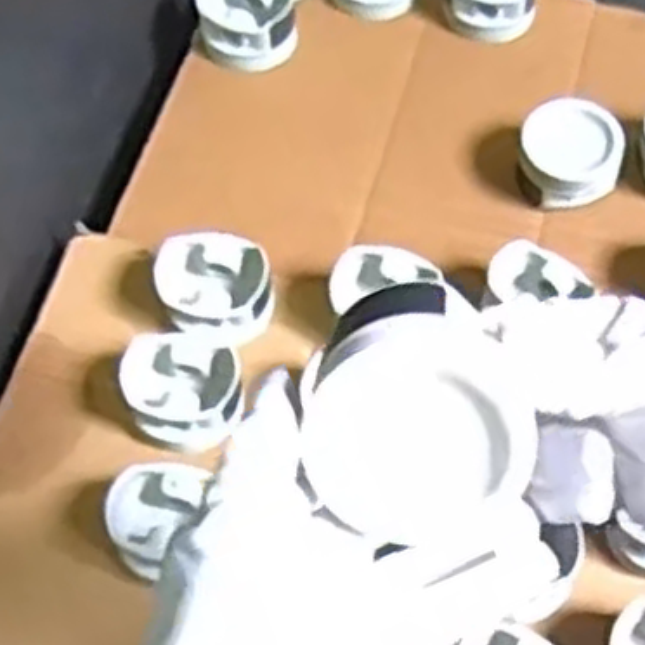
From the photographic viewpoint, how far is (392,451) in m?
0.388

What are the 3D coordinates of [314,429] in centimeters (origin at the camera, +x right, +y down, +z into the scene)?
(-0.2, 3.5, 38.7)

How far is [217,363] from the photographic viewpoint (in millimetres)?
800

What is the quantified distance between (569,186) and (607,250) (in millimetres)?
59

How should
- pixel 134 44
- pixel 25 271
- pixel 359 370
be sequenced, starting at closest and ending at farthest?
pixel 359 370 < pixel 25 271 < pixel 134 44

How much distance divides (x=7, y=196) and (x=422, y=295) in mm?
498

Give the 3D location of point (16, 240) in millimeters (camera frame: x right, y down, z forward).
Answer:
(-212, -57, 848)

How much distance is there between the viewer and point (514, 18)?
95.2 centimetres

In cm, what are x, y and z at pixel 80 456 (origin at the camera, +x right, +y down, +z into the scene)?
(-16.2, 9.1, 81.0)

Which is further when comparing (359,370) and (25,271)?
(25,271)

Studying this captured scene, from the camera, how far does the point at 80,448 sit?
81.4 cm

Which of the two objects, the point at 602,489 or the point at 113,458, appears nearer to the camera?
the point at 602,489

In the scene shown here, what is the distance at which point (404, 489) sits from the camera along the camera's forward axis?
1.278 feet

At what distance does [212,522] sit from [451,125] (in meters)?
0.645

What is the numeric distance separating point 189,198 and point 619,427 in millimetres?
562

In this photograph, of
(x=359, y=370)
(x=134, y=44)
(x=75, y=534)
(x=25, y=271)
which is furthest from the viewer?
(x=134, y=44)

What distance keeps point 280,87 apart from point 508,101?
0.185 meters

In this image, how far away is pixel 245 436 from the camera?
37.5 cm

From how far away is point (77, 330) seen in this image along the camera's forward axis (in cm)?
85.6

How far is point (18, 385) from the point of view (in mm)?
843

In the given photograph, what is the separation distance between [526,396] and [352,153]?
55.6cm

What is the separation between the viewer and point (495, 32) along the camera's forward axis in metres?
0.959

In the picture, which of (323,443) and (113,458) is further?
(113,458)
